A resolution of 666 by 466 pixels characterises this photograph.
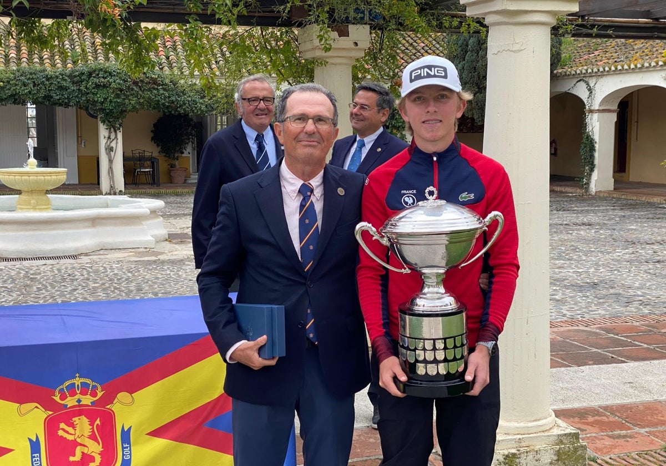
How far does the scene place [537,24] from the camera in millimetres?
3354

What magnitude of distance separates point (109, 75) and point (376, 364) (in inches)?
791

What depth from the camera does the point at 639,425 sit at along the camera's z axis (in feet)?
14.1

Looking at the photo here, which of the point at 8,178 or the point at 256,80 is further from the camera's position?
the point at 8,178

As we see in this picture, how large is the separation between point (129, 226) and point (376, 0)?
271 inches

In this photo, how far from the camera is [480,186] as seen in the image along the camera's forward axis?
239 cm

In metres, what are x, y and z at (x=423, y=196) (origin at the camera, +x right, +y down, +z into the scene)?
(0.29, -0.12, 2.38)

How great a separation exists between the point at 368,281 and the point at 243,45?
19.0ft

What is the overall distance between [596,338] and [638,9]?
3.85 metres

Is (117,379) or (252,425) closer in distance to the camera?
(252,425)

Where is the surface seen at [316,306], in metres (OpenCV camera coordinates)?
(-0.05, 0.24, 2.40)

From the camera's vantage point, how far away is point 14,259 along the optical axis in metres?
10.9

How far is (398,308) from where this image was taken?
7.41 ft

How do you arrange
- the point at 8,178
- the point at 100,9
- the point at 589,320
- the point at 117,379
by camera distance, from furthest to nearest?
the point at 8,178 → the point at 589,320 → the point at 100,9 → the point at 117,379

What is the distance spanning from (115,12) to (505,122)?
2.14 m

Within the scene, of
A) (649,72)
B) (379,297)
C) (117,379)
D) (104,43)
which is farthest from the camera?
(649,72)

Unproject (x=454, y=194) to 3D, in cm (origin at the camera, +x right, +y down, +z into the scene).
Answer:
(39, -12, 238)

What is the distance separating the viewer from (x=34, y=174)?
1221 cm

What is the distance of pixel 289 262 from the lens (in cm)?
241

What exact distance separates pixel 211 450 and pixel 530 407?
1515 millimetres

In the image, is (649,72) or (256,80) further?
(649,72)

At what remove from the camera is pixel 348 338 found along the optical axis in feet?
8.09

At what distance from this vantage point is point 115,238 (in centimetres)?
1192
